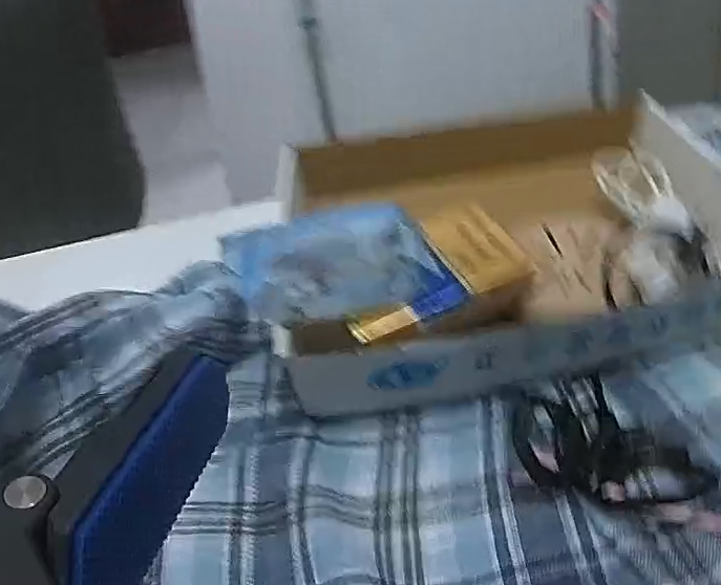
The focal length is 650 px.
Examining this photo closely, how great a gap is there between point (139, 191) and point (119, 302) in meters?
0.94

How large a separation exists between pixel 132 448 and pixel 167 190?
7.479ft

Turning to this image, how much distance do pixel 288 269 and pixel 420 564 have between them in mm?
123

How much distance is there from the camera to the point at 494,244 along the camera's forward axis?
291 mm

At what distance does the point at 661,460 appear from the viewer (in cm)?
22.5

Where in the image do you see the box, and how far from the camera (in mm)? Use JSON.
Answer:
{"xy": [494, 363], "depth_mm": 261}

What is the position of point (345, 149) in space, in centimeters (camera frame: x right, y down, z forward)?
(-1.0, -8.8, 39.5)

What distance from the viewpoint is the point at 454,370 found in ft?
0.86

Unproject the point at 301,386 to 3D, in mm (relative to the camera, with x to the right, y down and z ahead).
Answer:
(-25, 39, 263)

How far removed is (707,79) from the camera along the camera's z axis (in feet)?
3.24

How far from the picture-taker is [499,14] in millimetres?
1297

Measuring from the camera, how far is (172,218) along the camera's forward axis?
2.06m

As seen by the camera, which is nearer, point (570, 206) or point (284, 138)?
point (570, 206)

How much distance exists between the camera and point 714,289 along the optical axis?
250 millimetres

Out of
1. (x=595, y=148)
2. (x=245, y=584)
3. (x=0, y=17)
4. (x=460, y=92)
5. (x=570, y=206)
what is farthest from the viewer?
(x=460, y=92)

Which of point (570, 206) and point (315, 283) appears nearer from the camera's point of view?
point (315, 283)

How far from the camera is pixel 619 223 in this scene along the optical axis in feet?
1.15

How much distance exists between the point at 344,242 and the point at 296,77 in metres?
1.18
